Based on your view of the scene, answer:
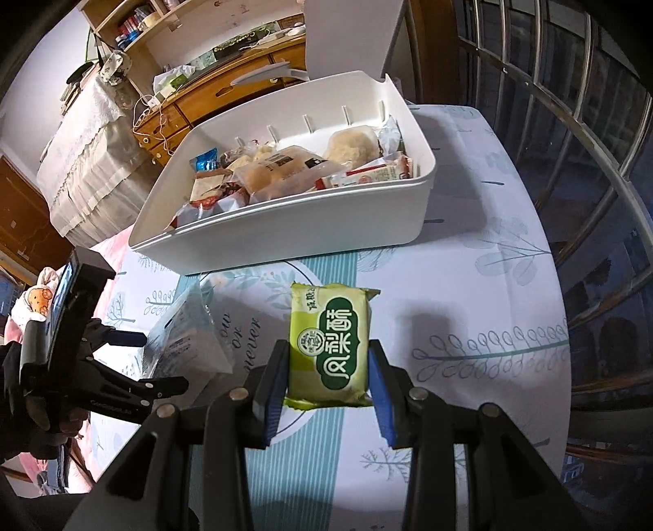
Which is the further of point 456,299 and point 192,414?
point 456,299

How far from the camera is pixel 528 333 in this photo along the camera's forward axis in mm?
156

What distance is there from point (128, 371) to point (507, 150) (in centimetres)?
83.2

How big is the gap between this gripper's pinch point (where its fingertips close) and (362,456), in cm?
10.5

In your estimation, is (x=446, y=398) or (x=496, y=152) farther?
(x=496, y=152)

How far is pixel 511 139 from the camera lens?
369mm

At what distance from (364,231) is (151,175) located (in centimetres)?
150.4

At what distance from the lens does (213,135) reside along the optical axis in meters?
0.329

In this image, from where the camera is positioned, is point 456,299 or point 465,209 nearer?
point 456,299

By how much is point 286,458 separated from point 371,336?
128mm

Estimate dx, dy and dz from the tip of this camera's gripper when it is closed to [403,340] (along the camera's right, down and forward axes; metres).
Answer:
(0.059, 0.011, 0.058)

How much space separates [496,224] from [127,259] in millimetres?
574

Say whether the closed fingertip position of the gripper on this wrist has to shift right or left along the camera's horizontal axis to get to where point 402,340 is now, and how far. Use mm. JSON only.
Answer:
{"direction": "right", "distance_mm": 59}

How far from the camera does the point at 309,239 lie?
0.208 meters

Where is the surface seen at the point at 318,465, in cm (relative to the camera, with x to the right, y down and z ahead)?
(-0.7, 14.8, 16.0)

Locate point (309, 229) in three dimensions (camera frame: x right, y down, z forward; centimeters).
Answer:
(-1.4, -4.0, 19.4)

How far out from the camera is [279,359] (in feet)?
0.324

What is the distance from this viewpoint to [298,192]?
21.7 centimetres

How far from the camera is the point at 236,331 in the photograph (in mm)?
231

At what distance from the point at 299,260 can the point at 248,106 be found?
258mm

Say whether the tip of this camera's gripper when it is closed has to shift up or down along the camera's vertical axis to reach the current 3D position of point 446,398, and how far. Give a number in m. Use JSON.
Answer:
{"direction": "down", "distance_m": 0.053}

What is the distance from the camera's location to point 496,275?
18.4 centimetres

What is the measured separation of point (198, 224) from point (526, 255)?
297 millimetres

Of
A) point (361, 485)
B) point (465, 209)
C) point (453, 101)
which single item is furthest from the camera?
point (453, 101)

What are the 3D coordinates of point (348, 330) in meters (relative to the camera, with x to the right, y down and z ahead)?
(0.010, 0.023, 0.115)

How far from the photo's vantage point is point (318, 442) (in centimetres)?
17.0

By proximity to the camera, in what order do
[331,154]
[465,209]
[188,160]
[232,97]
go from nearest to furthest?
[465,209] < [331,154] < [188,160] < [232,97]
